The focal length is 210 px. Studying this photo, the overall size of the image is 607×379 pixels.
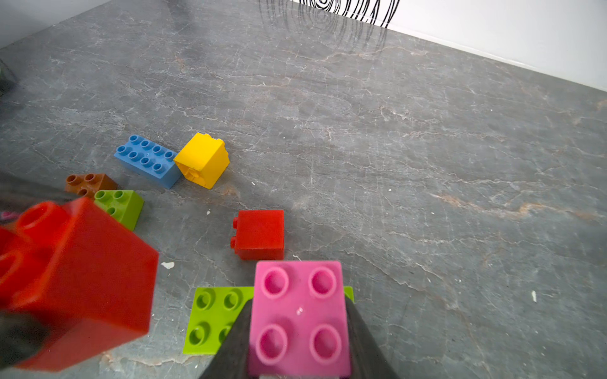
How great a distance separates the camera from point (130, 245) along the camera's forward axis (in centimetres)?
7.9

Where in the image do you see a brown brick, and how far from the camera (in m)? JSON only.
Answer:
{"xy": [88, 183], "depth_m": 0.200}

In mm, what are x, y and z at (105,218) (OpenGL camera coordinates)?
(-64, -9, -71)

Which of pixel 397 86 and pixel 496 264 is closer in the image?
pixel 496 264

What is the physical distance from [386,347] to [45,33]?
0.658 m

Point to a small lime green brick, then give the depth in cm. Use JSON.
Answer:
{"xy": [122, 206], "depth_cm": 19.2}

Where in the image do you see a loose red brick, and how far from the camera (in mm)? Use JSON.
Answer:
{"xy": [259, 235], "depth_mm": 172}

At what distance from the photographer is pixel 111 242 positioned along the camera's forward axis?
0.071 m

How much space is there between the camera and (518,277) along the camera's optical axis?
0.192m

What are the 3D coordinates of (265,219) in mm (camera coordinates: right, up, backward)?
(-27, -24, -179)

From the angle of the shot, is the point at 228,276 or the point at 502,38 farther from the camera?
the point at 502,38

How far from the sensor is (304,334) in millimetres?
67

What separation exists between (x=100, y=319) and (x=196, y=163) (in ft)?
0.523

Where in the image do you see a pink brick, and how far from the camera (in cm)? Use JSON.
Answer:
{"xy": [299, 321], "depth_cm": 6.8}

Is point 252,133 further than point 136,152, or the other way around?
point 252,133

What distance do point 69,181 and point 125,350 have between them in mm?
154

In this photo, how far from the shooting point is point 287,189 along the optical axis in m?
0.230

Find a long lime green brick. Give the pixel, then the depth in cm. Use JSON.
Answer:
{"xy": [210, 314], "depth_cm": 12.8}

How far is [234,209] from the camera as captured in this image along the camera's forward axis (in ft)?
0.709

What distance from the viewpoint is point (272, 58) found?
353mm

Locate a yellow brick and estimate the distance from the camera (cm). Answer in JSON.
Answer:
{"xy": [201, 160], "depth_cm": 20.6}

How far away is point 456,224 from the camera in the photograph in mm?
217

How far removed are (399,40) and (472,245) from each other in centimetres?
36.5
